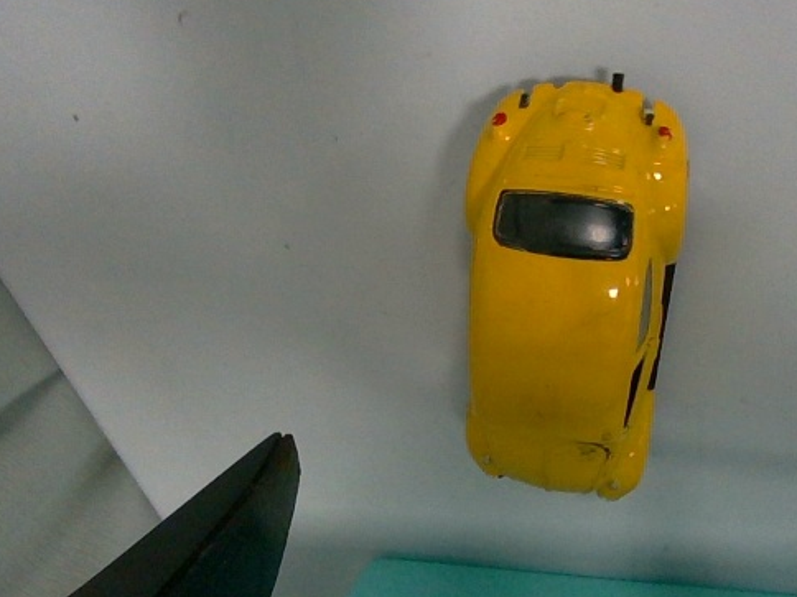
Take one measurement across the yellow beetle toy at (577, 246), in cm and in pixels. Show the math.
Physical span ~ 9.1 cm
Opposite edges: (577, 81), (577, 492)
Span in the image = 492 - 81 = 411 px
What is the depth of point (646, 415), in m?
0.148
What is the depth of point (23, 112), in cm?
17.5
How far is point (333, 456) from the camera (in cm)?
21.8
